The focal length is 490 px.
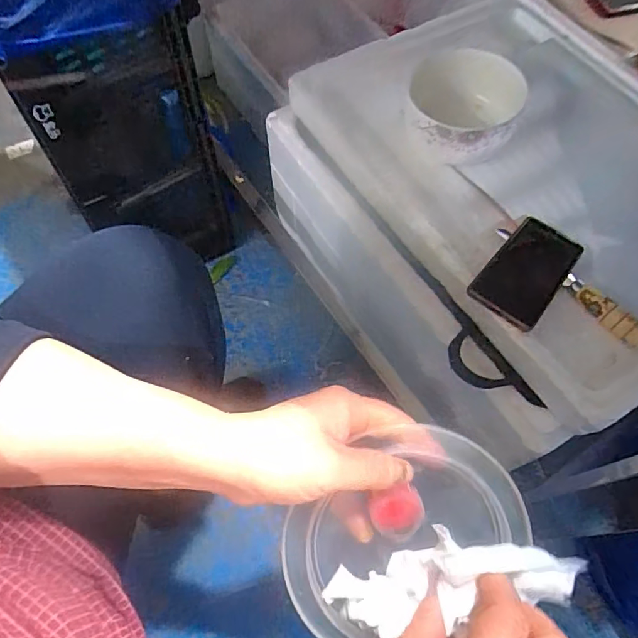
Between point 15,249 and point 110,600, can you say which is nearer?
point 110,600

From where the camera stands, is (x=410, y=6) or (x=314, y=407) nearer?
(x=314, y=407)

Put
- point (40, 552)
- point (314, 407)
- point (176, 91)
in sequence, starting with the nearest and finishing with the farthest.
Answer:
point (314, 407) → point (40, 552) → point (176, 91)

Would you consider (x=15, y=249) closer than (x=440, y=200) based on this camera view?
No

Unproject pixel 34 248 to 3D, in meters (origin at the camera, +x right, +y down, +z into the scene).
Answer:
(-0.595, -0.146, 1.016)

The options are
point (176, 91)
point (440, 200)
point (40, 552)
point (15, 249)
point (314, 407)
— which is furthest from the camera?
point (15, 249)

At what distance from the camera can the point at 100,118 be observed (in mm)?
641

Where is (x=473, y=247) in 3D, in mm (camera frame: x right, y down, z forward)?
(191, -88, 602)

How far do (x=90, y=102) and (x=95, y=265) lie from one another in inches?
19.69

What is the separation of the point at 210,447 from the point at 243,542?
0.52m

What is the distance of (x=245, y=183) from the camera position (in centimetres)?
87.1

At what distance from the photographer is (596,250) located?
22.63 inches

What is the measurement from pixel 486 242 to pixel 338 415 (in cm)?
39.3

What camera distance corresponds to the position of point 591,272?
0.56m

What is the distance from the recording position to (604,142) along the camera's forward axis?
0.67 m

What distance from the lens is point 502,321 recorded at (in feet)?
1.67

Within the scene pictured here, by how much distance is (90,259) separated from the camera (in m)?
1.03

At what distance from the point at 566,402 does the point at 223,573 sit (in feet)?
1.80

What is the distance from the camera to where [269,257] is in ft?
3.22

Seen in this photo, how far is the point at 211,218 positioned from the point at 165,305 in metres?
0.25

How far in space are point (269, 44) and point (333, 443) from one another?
4.031 feet

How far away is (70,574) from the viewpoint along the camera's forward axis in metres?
0.35

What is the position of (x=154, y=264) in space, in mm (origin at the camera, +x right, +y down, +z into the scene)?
(-354, -118, 1045)
